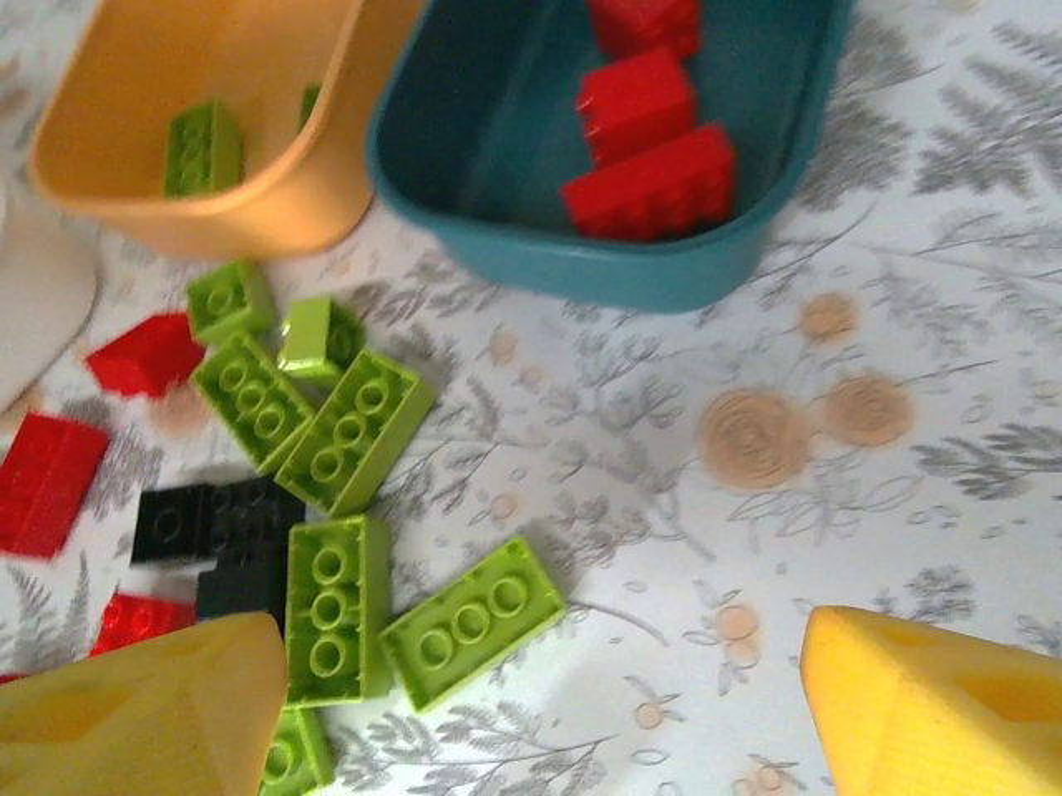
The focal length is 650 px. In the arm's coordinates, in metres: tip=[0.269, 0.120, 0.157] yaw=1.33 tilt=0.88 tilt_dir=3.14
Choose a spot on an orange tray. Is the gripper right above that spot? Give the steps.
Orange tray: pixel (216, 101)
Going straight down, the gripper lands at: (657, 659)
Gap right in the picture ≈ -0.205 m
Gap up in the picture ≈ 0.279 m
Picture right, in the arm's axes = (cos(yaw), sin(yaw)) = (cos(1.33), sin(1.33)) = (0.238, 0.971)
Picture up, in the arm's axes = (-sin(yaw), cos(yaw)) = (-0.971, 0.238)
Move = gap right × picture right + gap up × picture up = -0.205 × (0.238, 0.971) + 0.279 × (-0.971, 0.238) = (-0.320, -0.133) m
New position = tip + move = (0.269, 0.120) + (-0.320, -0.133) = (-0.051, -0.013) m
Length of the move = √((-0.320)² + (-0.133)²) = 0.347 m
Lined up (within 0.02 m)? 0.347 ≥ 0.02, so no
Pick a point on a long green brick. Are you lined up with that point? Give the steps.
Long green brick: pixel (473, 622)
Going straight down, the gripper lands at: (657, 659)
Gap right in the picture ≈ -0.063 m
Gap up in the picture ≈ 0.013 m
Picture right, in the arm's axes = (cos(yaw), sin(yaw)) = (cos(1.33), sin(1.33)) = (0.238, 0.971)
Picture up, in the arm's axes = (-sin(yaw), cos(yaw)) = (-0.971, 0.238)
Move = gap right × picture right + gap up × picture up = -0.063 × (0.238, 0.971) + 0.013 × (-0.971, 0.238) = (-0.028, -0.058) m
New position = tip + move = (0.269, 0.120) + (-0.028, -0.058) = (0.241, 0.062) m
Length of the move = √((-0.028)² + (-0.058)²) = 0.064 m
Lined up (within 0.02 m)? 0.064 ≥ 0.02, so no
